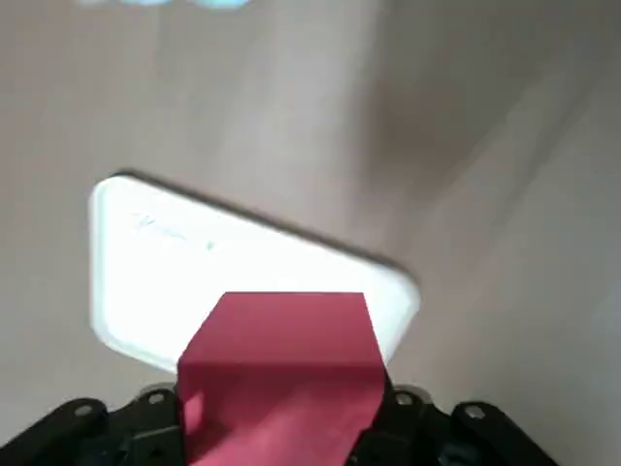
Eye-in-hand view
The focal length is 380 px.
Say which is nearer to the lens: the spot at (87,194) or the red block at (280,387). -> Should be the red block at (280,387).
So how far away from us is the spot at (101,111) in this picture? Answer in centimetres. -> That's 30.9 cm.
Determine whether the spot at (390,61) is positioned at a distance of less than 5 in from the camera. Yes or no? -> no
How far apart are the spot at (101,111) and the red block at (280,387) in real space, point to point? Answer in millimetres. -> They're about 300 mm apart.
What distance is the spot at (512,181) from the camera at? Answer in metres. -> Somewhere near 0.280 m.
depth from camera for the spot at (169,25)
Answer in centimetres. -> I'd say 27.0 cm.
